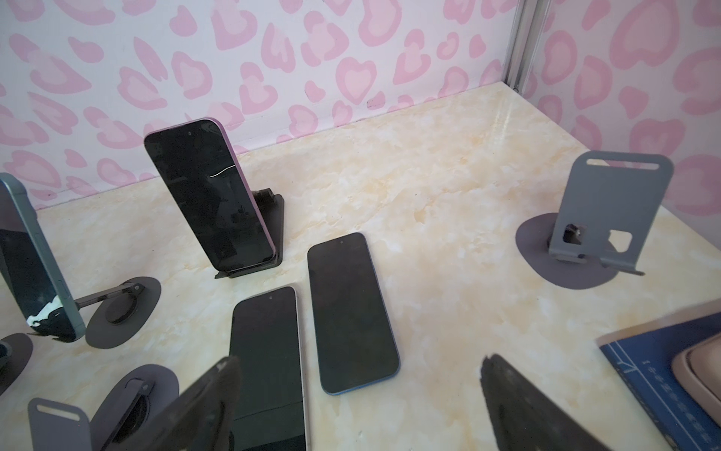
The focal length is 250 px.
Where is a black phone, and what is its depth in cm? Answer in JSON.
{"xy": [359, 359], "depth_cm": 22.2}
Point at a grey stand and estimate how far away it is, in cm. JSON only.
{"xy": [612, 196], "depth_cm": 19.3}
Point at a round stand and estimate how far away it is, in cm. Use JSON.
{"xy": [121, 315], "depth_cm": 29.4}
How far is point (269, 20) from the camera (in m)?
0.377
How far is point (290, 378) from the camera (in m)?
0.221
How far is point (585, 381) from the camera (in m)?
0.192
